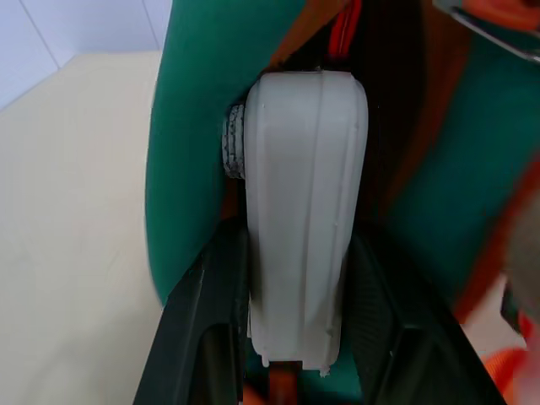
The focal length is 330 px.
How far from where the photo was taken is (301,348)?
0.09m

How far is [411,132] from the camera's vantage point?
0.07 meters

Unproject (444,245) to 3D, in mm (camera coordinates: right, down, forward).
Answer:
(38, 9, 73)

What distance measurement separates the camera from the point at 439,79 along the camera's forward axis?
67 mm

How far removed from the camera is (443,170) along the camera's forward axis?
2.73 inches

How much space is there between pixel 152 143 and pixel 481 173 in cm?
7.0

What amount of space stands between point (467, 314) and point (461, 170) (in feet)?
0.12

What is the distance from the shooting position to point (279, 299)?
82mm

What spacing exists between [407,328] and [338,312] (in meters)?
0.03

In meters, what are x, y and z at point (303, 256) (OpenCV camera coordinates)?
(0.008, 0.012, 0.077)

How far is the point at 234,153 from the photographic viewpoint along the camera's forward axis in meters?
0.08

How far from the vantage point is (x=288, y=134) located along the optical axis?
0.07 m

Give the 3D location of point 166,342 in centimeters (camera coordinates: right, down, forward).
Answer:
(-1.8, 2.5, 5.9)

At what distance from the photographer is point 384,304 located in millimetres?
63

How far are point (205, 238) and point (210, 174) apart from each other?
1.5 centimetres

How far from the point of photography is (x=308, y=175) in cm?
7.0

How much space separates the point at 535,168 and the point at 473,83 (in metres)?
0.02

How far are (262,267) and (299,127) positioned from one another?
1.32 inches
